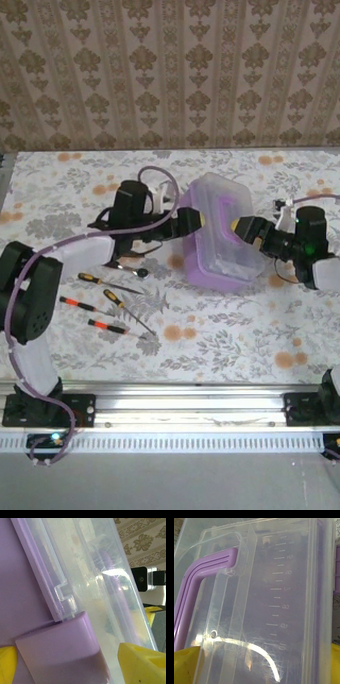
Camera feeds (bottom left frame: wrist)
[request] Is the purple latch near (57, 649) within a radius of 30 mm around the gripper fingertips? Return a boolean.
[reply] True
